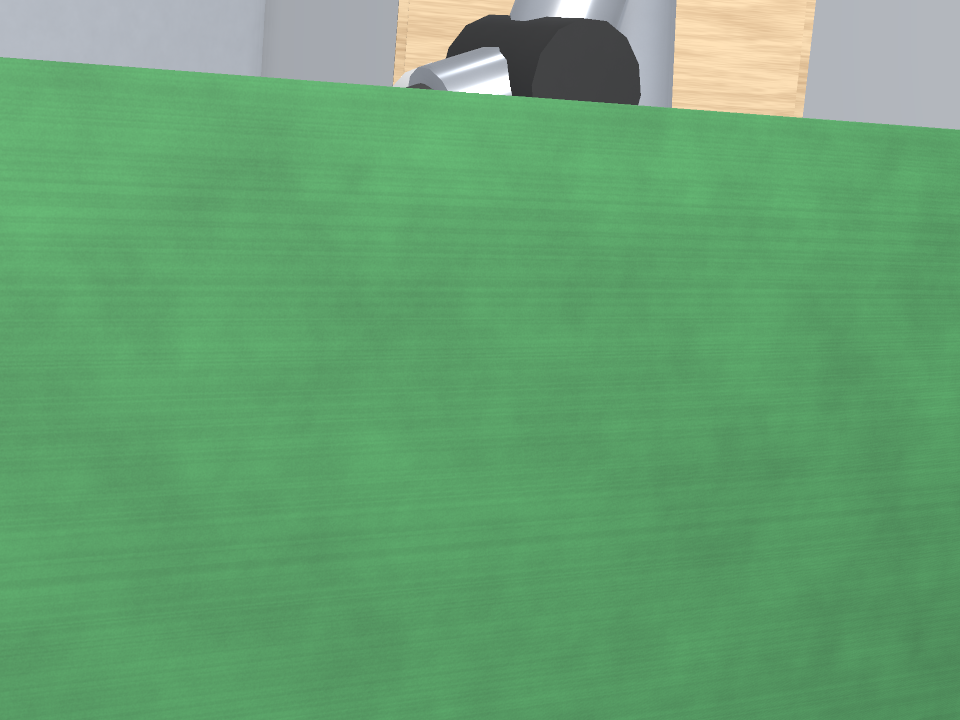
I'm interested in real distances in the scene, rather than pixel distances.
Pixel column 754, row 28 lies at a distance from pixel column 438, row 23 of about 0.9 ft.
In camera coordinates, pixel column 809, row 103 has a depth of 15.4 ft.
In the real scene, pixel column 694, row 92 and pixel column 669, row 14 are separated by 1.3 ft, point to point.
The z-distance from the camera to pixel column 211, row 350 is 2.0 ft.
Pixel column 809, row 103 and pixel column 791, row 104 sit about 11.1 ft from each other.
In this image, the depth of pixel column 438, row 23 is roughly 4.5 ft.
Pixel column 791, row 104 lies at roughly 4.6 ft from the camera.
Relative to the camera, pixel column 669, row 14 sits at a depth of 3.3 ft.
